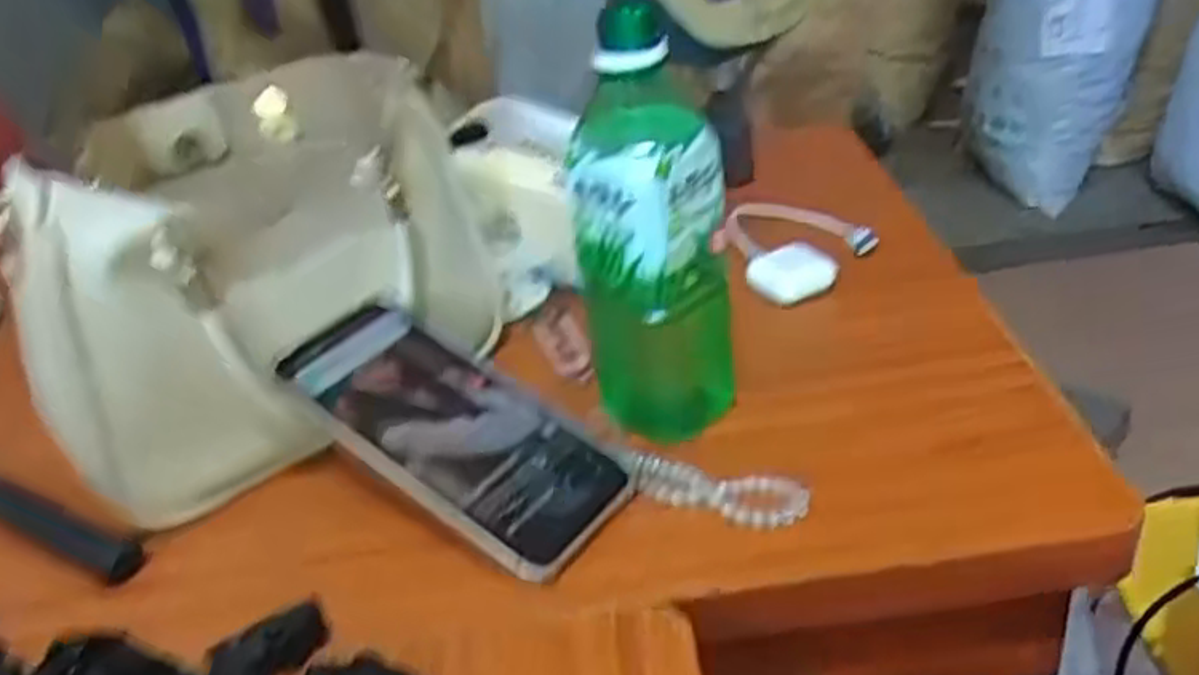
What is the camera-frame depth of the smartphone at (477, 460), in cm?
48.3
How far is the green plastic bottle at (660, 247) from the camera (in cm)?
47.5
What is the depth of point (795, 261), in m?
0.647
